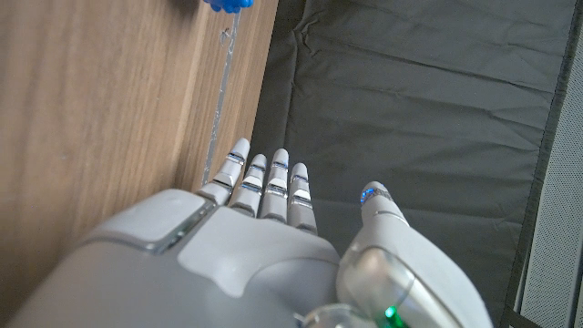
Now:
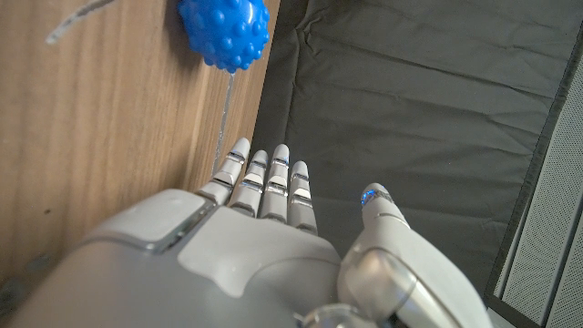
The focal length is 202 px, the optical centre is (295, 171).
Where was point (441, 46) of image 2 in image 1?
[437, 44]
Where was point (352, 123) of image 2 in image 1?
[353, 122]
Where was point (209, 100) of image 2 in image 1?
[204, 69]
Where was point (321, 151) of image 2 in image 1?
[322, 151]
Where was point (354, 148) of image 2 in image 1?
[357, 148]
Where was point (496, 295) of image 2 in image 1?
[515, 309]
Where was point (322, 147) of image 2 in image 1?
[323, 146]
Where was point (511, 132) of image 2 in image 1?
[515, 128]
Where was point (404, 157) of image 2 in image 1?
[408, 155]
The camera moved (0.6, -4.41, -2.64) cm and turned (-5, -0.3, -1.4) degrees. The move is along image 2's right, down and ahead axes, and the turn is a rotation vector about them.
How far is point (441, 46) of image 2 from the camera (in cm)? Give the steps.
Same point in image 1: (437, 44)
Lens distortion: small, but non-square pixels can throw off triangulation
Depth ≈ 54.7 cm
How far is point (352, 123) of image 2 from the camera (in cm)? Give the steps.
Same point in image 1: (353, 122)
Lens distortion: small
Corrected for the turn = (353, 122) rotated by (5, 0.3, 1.4) degrees = (357, 104)
Parallax in y = 104 - 123 = -19 px
Pixels from centre = 104 - 171 = -67 px
Depth = (focal length · move down - pixels from centre · move ahead) / parallax = (202 · (-4.41) - (-67) · (-2.64)) / (-19) = (-890.82 - 176.88) / (-19) = -1067.7 / (-19) = 56.2 cm
